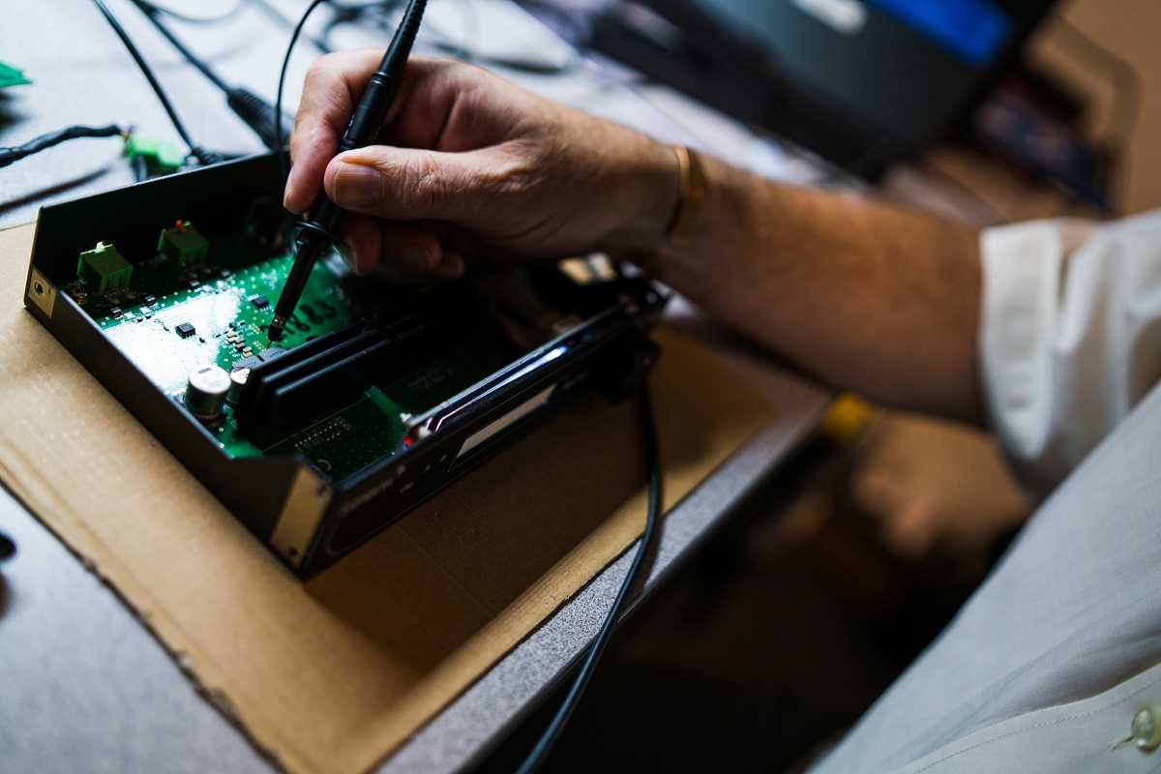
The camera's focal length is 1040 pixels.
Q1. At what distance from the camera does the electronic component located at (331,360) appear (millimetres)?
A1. It's about 373 mm away.

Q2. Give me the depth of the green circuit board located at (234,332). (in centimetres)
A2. 38.9 cm.

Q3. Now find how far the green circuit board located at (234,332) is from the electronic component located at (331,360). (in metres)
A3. Roughly 0.044 m.

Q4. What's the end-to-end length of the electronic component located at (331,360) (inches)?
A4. Looks like 8.9 in.

